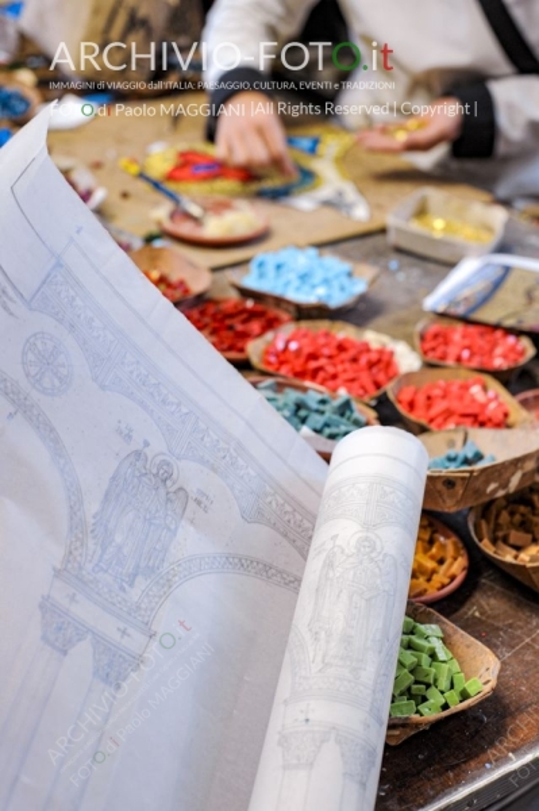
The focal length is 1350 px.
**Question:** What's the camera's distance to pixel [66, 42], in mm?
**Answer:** 2498 millimeters

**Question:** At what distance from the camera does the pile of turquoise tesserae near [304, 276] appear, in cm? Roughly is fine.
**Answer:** 175 centimeters

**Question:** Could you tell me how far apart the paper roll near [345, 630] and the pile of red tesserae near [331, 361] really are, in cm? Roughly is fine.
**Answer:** 53 centimeters

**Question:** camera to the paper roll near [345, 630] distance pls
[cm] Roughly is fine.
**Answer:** 106 centimeters

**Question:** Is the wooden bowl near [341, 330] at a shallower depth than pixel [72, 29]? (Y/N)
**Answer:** Y

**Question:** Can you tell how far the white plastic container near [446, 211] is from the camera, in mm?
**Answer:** 1966 millimeters

